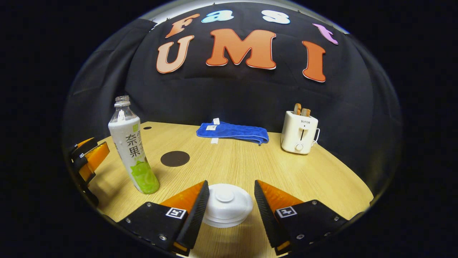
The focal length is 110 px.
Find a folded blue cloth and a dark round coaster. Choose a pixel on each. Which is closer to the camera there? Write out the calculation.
Folded blue cloth: pixel (234, 131), depth ≈ 58.9 cm
Dark round coaster: pixel (175, 158), depth ≈ 33.5 cm
Compare the depths: 33.5 < 58.9
Answer: dark round coaster
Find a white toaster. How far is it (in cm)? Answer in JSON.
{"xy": [298, 133], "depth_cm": 38.2}
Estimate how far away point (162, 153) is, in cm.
35.3
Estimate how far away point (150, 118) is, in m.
0.716
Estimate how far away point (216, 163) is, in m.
0.338
